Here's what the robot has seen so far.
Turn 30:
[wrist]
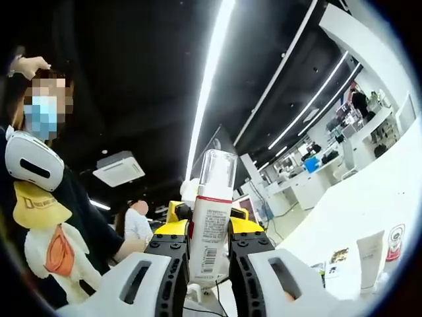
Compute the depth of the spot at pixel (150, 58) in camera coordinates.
129 cm
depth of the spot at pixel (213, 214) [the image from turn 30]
10 cm
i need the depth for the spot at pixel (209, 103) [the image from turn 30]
246 cm
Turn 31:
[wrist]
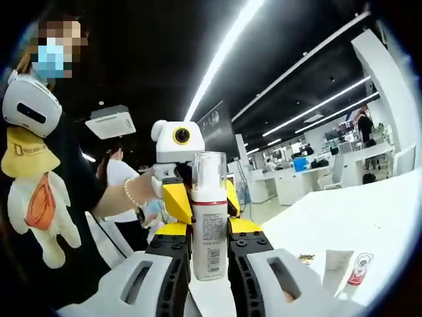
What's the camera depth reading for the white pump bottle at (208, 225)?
10 cm
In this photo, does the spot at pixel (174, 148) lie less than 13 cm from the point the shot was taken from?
no
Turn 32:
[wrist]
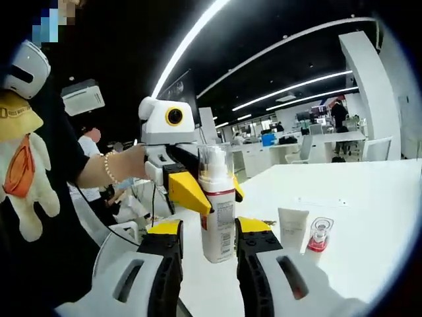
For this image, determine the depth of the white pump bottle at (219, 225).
11 cm
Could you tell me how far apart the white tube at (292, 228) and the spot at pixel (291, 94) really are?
615 cm
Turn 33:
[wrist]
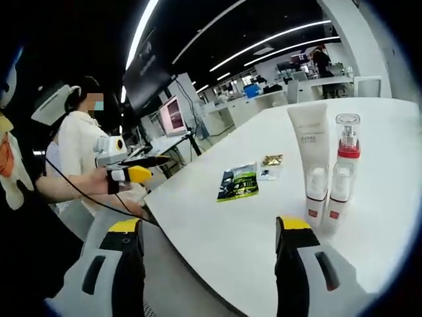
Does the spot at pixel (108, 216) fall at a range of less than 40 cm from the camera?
yes
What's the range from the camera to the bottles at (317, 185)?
13 cm
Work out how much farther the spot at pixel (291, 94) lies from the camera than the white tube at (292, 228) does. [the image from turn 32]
440 cm
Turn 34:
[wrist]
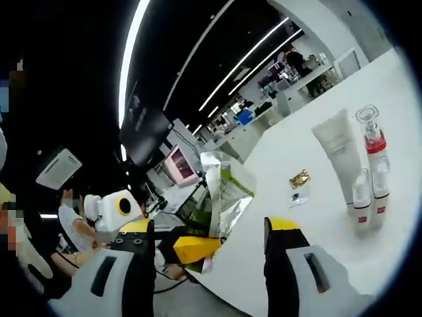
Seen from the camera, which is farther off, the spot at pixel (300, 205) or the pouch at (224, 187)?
the spot at pixel (300, 205)
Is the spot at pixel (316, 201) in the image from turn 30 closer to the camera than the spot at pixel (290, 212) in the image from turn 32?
no
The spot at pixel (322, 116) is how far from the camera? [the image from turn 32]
354 cm
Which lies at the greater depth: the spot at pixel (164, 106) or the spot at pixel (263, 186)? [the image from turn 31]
the spot at pixel (263, 186)
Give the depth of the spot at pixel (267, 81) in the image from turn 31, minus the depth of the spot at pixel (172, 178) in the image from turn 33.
186 cm
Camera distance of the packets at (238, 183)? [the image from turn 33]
39 cm
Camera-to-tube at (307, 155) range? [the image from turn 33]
17 cm
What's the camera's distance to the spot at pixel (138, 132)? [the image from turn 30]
219 cm
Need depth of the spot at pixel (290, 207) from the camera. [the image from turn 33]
24 cm
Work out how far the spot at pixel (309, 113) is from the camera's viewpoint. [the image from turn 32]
402 cm
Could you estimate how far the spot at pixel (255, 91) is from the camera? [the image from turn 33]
252 cm
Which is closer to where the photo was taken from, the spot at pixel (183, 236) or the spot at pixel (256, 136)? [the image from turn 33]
the spot at pixel (183, 236)
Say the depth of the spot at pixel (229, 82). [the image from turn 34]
521 cm
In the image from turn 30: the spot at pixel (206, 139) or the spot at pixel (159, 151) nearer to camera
the spot at pixel (159, 151)
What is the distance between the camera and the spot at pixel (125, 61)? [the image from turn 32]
161 cm
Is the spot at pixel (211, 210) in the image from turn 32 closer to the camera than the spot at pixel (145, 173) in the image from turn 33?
yes
